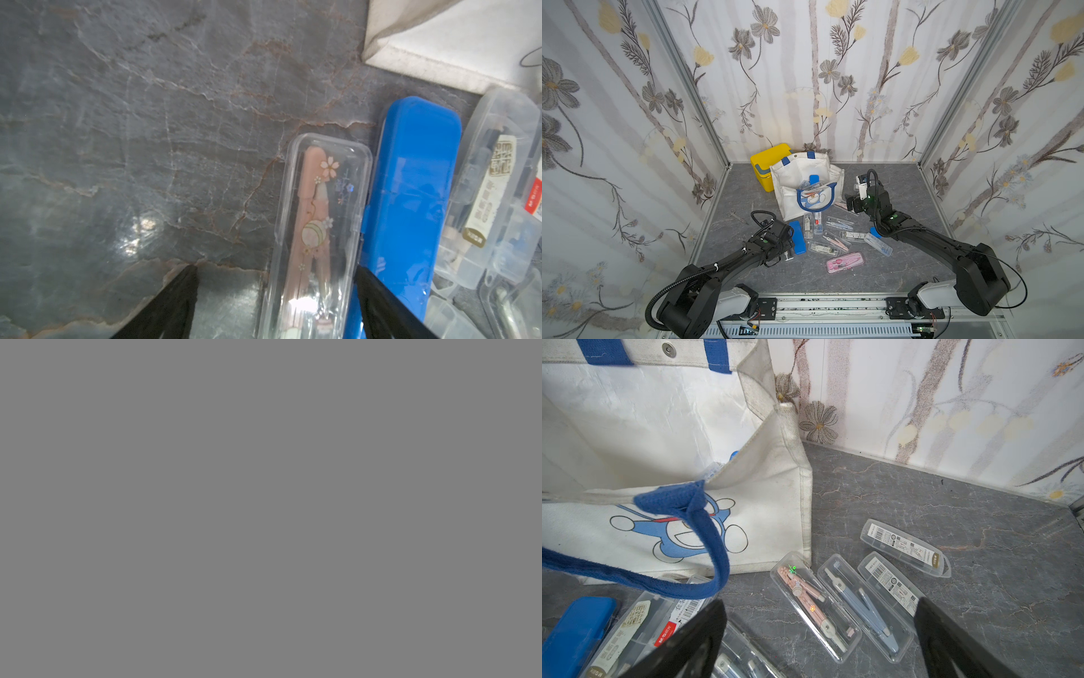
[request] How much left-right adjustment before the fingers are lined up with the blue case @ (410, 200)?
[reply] 0.076 metres right
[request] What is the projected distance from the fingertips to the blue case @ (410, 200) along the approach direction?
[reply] 0.026 metres
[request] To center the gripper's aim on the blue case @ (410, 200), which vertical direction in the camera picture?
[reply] Up
